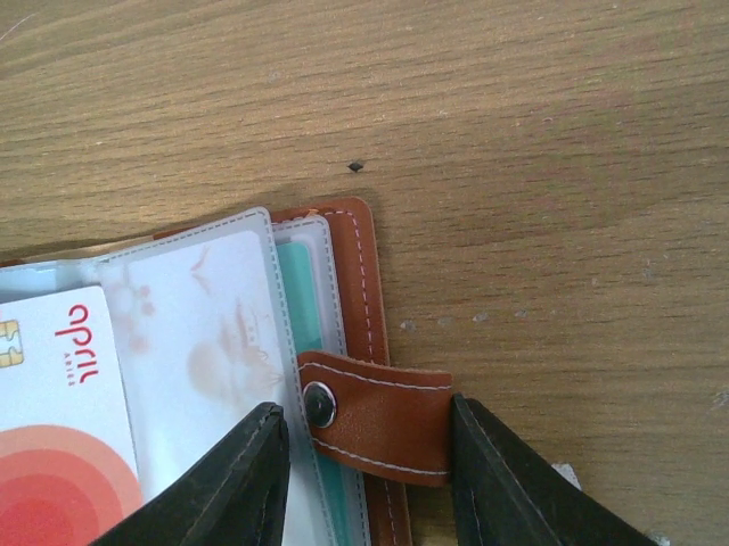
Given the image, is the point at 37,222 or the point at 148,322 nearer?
the point at 148,322

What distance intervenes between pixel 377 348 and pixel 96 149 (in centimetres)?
9.9

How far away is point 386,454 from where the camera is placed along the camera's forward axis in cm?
8.8

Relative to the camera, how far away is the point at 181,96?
0.120 meters

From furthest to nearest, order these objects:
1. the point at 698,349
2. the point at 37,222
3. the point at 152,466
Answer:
the point at 37,222
the point at 152,466
the point at 698,349

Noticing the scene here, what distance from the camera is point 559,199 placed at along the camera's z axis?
94mm

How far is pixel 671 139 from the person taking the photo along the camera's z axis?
89 millimetres

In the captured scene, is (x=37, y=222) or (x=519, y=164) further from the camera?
(x=37, y=222)

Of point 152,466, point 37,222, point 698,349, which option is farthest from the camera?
point 37,222

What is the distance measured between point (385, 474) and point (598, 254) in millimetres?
63

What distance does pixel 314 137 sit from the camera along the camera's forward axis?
109 millimetres

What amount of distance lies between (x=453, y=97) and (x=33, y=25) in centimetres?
13.1

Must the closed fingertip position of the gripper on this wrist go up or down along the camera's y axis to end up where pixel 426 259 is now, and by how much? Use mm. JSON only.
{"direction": "up", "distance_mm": 36}

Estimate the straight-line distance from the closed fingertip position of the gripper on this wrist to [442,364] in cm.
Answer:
2.1

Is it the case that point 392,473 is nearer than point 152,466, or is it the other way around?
point 392,473

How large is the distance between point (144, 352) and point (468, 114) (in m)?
0.096

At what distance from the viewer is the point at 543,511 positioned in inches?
2.16

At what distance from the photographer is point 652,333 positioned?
0.089 m

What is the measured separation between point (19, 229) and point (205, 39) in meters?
0.080

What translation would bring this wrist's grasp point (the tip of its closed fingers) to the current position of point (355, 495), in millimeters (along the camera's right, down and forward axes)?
(-3, 16, 2)

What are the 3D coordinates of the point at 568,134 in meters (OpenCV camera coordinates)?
(0.043, -0.030, 0.094)

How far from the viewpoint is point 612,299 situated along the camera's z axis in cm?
9.1

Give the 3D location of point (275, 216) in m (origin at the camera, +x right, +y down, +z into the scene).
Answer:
(-0.022, -0.014, 0.108)

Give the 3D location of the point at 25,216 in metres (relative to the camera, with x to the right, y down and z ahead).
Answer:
(-0.102, -0.017, 0.132)

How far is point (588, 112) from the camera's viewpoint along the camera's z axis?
0.093 m

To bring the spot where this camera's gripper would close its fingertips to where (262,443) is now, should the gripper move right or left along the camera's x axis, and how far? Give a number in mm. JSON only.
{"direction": "left", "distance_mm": 19}
